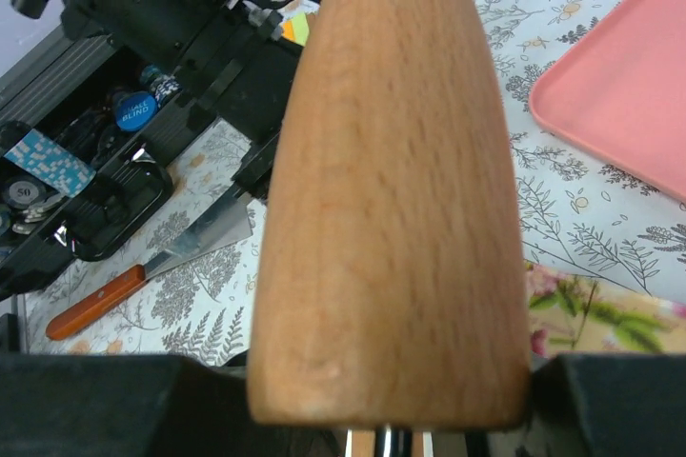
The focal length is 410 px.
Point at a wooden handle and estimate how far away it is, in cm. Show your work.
Location: (103, 300)
Opposite edges: (48, 337), (145, 273)
Size in the image = √((145 − 48)² + (337 − 273)²) = 116 px
True size ≈ 11.4 cm
Depth = focal length × true size ÷ size in the image = 410 × 11.4 ÷ 116 = 40.3 cm
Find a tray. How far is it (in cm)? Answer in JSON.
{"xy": [664, 94], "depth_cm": 26.4}
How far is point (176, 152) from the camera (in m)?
0.503
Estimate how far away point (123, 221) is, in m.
0.457
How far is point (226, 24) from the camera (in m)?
0.202
